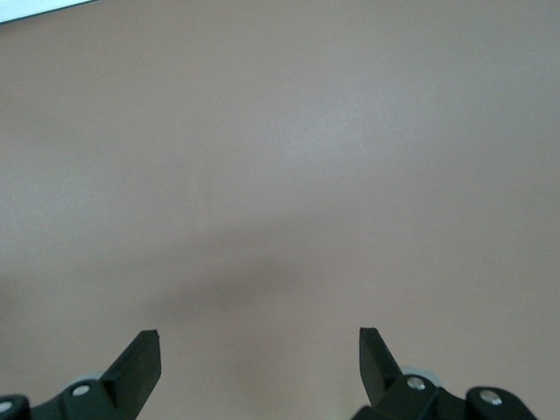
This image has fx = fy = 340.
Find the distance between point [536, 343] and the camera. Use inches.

About 25 in

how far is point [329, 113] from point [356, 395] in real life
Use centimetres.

About 55 cm

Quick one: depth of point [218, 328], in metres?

About 0.66 m

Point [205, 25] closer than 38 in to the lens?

Yes

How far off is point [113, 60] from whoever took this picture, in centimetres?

About 60 cm

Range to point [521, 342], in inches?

About 25 in

